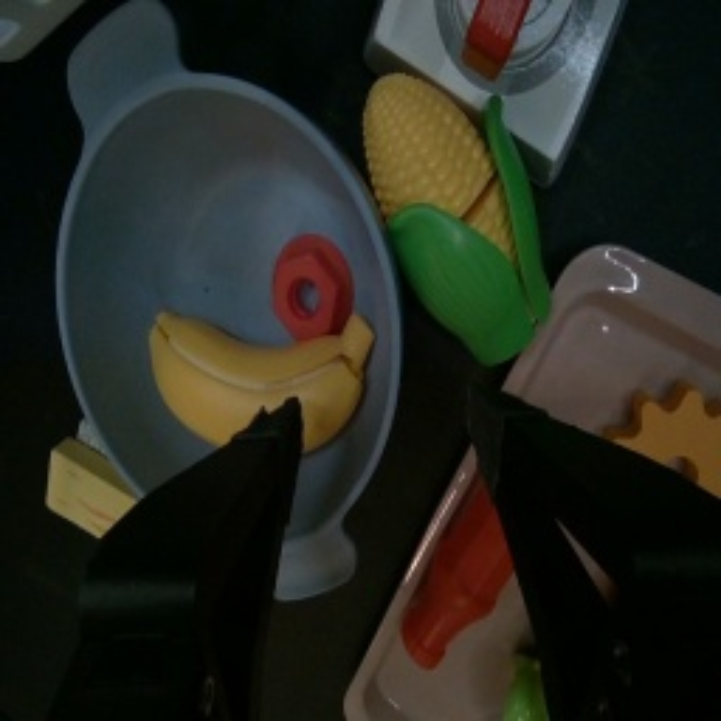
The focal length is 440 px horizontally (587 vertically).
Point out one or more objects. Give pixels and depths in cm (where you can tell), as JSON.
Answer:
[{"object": "bowl", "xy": [170, 198]}, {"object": "red ring", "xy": [311, 283]}, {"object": "pink tray", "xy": [654, 353], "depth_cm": 16.8}, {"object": "banana", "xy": [254, 381], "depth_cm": 17.1}]

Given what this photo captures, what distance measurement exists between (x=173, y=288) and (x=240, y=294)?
1.07 inches

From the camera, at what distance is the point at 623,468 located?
0.284 feet

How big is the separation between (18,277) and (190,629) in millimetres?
216

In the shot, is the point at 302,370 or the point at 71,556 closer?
the point at 302,370

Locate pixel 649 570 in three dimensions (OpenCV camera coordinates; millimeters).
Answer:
(46, 25, 70)

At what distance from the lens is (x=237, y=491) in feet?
0.294

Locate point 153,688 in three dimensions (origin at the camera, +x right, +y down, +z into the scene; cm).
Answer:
(-3.1, 3.7, 6.5)

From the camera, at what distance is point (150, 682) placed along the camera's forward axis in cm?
6.6

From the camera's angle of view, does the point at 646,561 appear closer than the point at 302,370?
Yes

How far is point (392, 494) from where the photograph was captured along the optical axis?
0.661 feet

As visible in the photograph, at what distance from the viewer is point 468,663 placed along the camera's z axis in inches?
8.26

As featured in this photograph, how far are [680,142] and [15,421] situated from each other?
32.1cm

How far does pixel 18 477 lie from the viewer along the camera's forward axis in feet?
0.801

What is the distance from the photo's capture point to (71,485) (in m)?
0.217

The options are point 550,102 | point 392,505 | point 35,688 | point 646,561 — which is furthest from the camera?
point 35,688

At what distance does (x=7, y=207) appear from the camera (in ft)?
0.695

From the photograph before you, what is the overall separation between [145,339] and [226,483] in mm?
108
